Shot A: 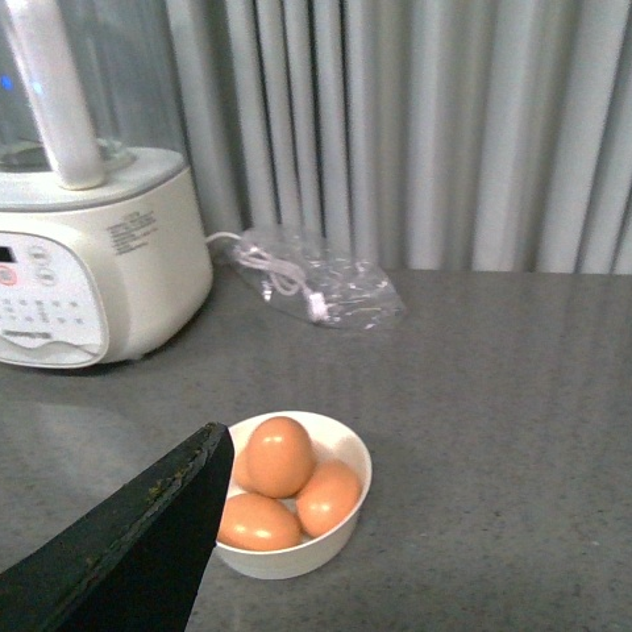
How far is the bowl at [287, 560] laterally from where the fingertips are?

left: 2.7 inches

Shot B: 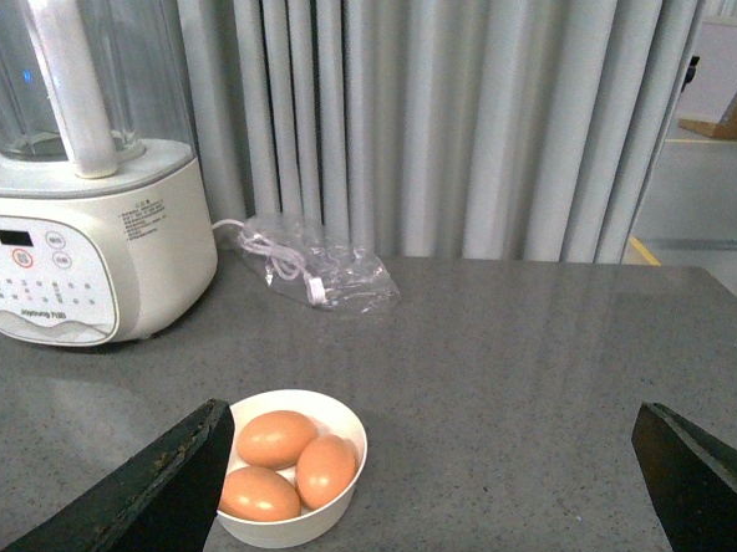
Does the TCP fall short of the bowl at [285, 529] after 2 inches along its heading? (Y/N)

Y

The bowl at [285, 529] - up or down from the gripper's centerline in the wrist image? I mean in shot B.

down

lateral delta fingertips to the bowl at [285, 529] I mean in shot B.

left: 2.7 inches

